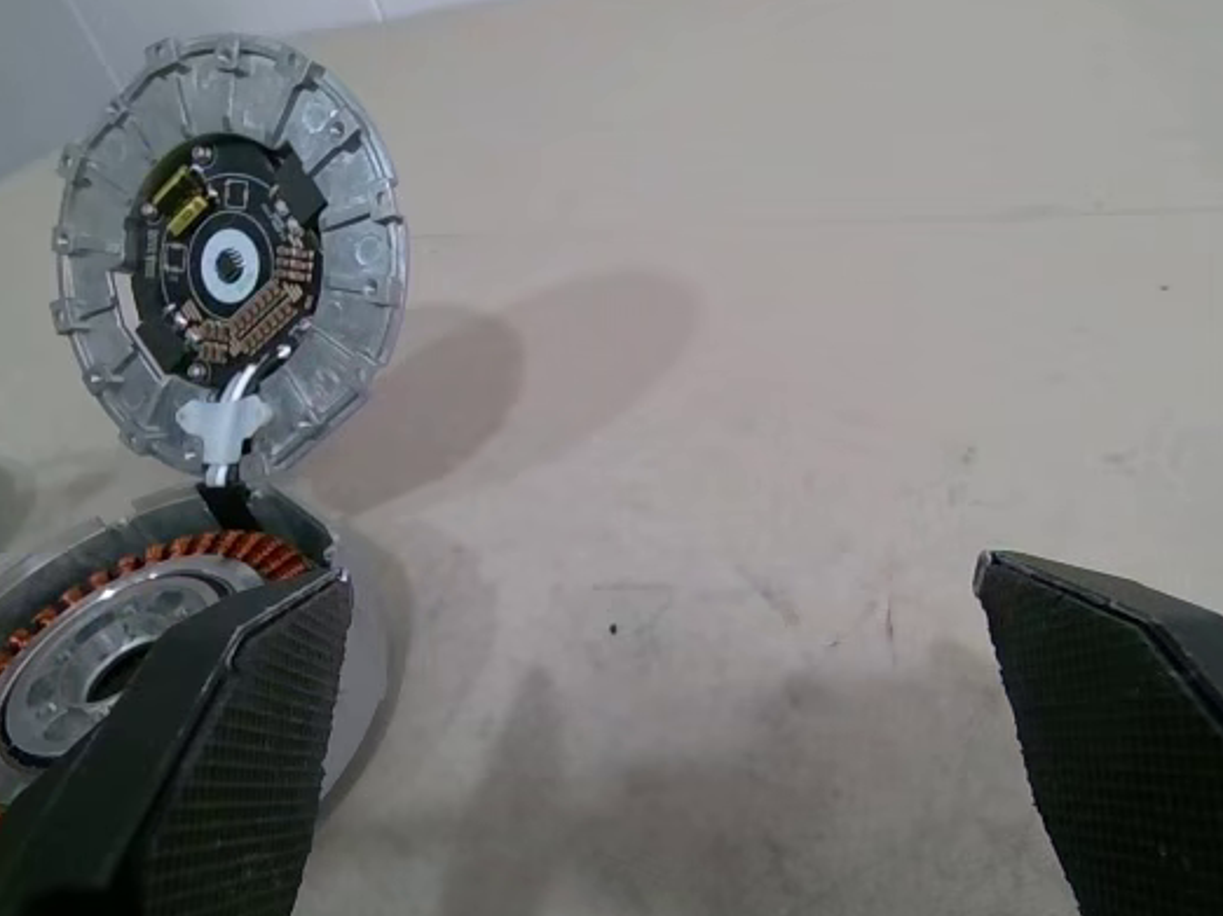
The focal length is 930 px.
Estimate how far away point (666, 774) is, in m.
0.15
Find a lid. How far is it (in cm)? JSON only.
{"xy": [230, 247], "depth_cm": 20.5}
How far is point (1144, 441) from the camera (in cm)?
17.6
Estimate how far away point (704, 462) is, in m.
0.21
